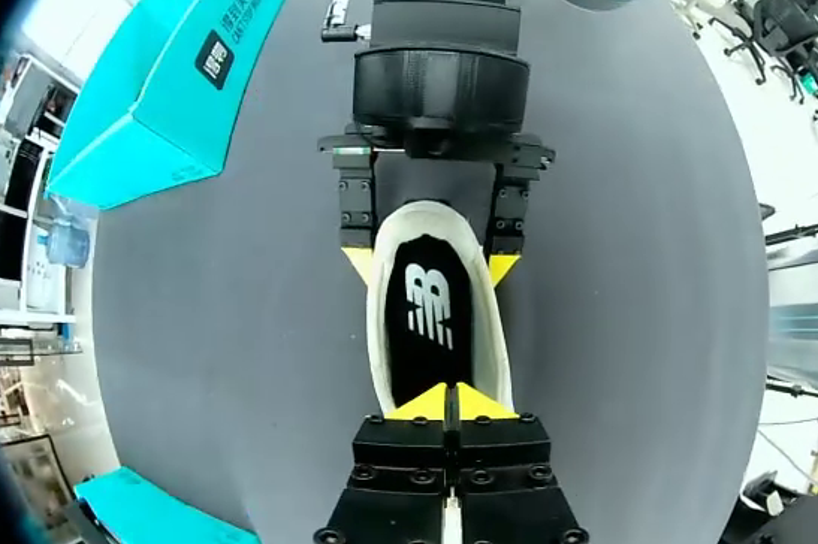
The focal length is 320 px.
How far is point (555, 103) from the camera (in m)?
0.275
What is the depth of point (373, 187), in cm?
18.3
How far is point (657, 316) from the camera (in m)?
0.252
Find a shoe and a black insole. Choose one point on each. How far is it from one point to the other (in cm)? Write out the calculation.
Shoe: at (434, 325), depth ≈ 20.8 cm
Black insole: at (428, 293), depth ≈ 21.1 cm
Gap across the image ≈ 2.1 cm
Depth gap = 21.1 − 20.8 = 0.3 cm
Total distance = √(gap across the image² + depth gap²) = √(2.1² + 0.3²) = 2.1 cm
